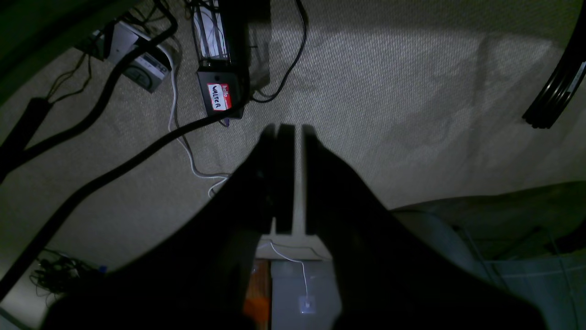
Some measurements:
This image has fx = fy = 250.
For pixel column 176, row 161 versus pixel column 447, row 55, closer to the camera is pixel column 447, row 55.
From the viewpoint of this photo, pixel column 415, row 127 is 79.1cm away.
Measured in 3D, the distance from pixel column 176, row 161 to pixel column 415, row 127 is 79.9cm.
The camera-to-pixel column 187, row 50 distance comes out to 60.2cm.
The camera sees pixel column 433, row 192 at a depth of 104.1cm.
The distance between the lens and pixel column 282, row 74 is 64.4cm.
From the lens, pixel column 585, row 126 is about 82.4cm away.
